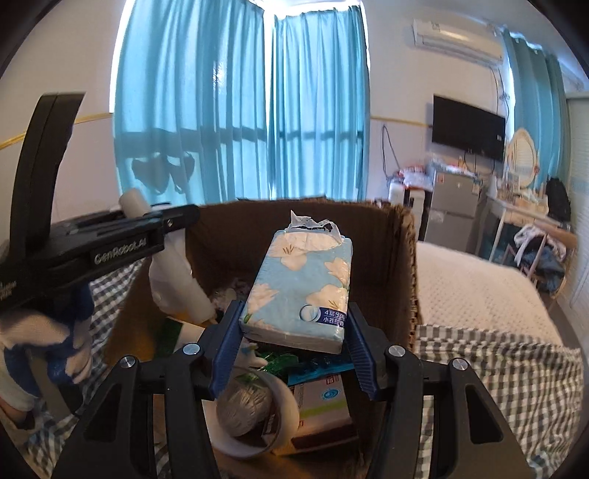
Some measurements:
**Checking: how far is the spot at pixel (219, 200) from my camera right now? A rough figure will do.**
About 149 cm.

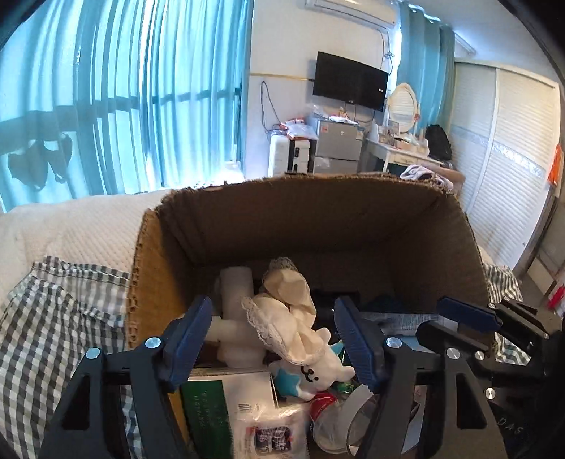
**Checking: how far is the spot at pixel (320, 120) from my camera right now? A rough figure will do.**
About 152 cm.

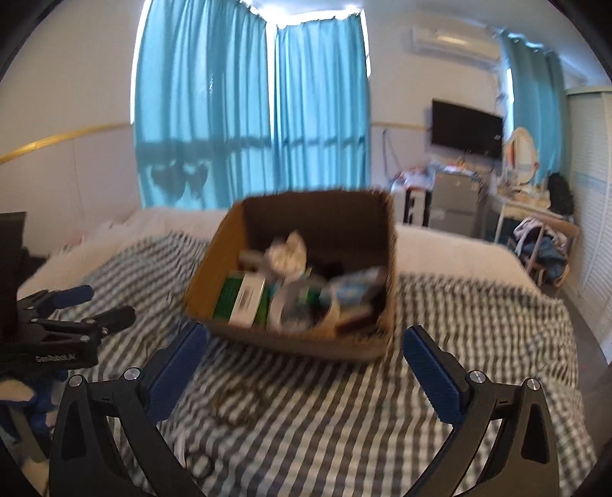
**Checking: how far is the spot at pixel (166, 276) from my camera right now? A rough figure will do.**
About 46 cm.

